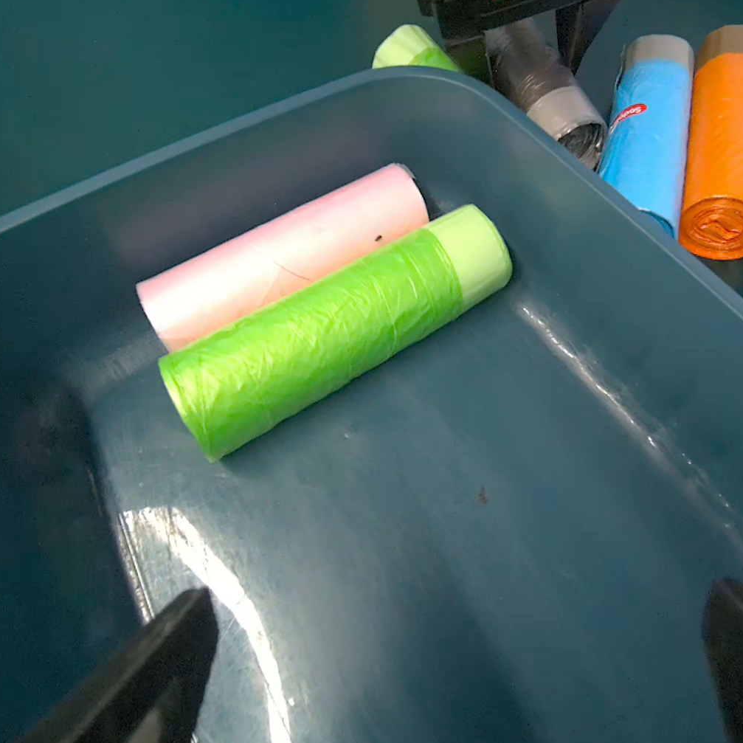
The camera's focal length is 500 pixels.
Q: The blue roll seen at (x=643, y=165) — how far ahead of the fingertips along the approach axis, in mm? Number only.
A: 211
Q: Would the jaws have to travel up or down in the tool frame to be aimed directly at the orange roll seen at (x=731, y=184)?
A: up
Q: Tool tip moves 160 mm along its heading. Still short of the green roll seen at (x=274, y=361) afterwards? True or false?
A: false
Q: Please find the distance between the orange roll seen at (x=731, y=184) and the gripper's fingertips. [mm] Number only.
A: 251
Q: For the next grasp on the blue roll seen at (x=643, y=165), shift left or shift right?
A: right
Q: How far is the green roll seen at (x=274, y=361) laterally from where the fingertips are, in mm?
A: left by 69
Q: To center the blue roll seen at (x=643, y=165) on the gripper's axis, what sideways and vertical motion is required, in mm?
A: right by 101; up by 49
